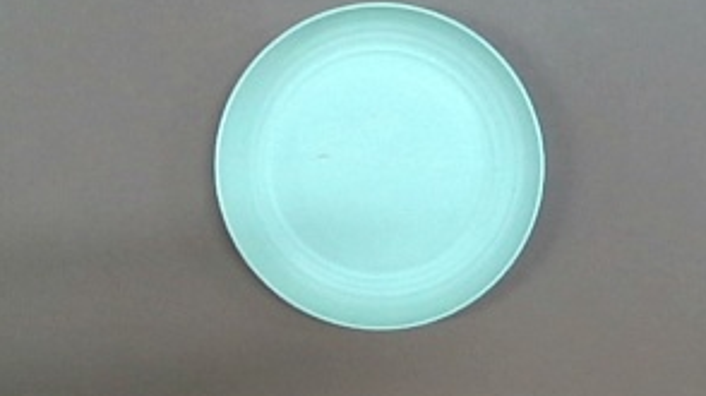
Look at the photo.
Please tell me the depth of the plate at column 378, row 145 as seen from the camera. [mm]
It's 652 mm away.
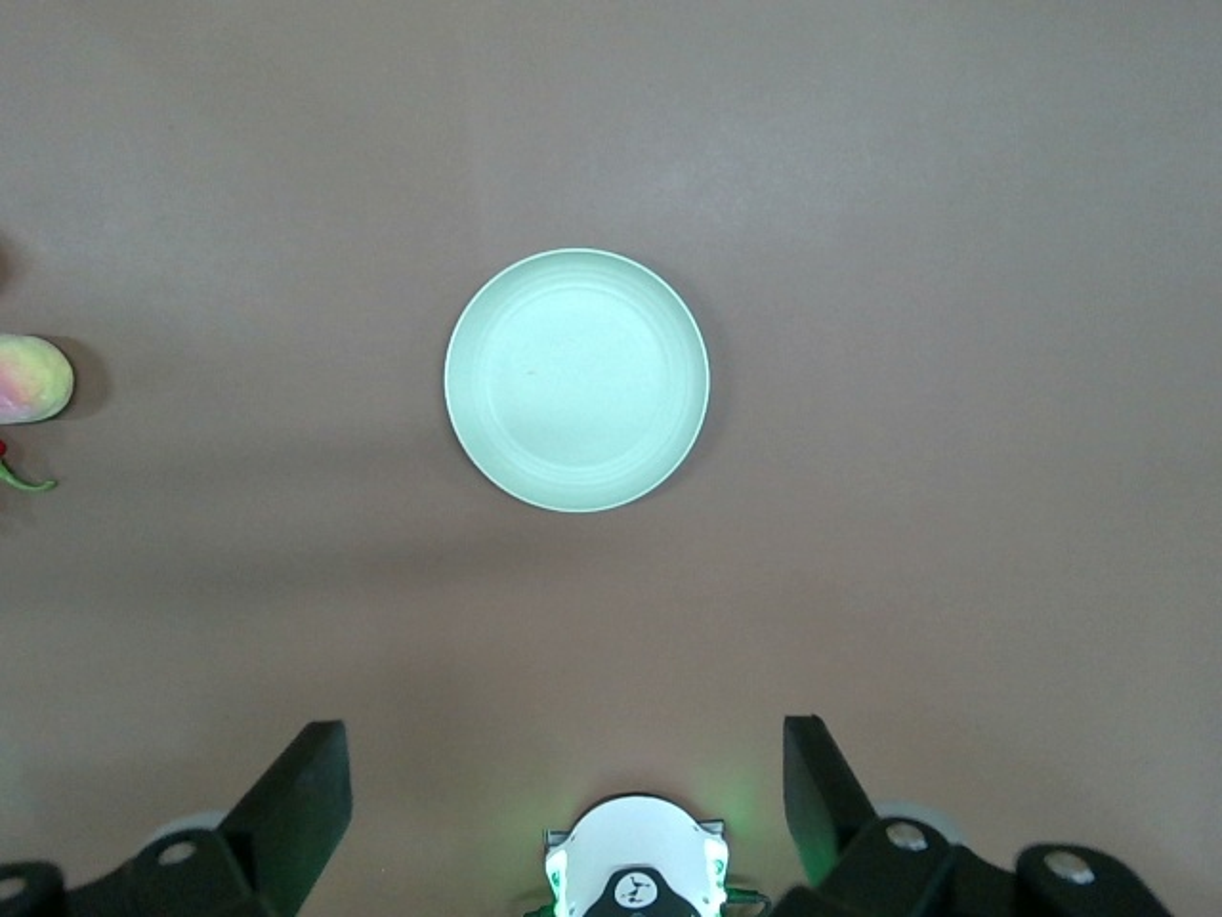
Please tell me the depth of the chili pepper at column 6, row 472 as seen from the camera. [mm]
It's 649 mm away.
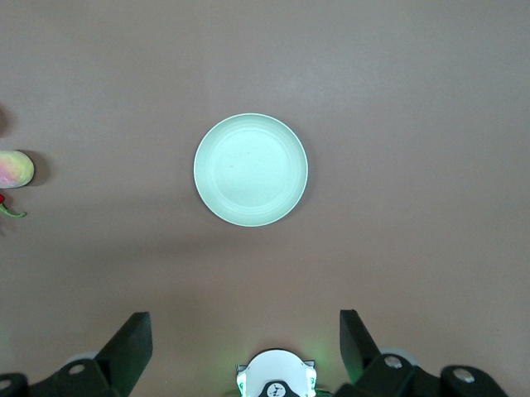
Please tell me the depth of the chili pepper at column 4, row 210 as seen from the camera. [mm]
It's 655 mm away.
